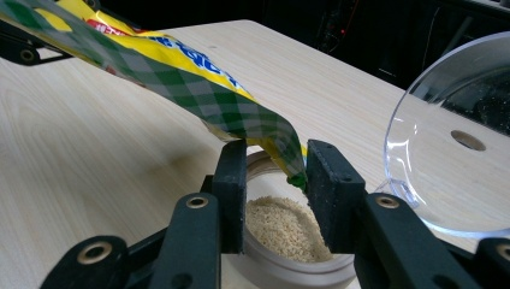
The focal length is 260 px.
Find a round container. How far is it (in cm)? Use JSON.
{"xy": [446, 143], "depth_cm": 12.7}
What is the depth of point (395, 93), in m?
0.487
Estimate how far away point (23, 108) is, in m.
0.282
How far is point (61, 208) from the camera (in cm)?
20.4
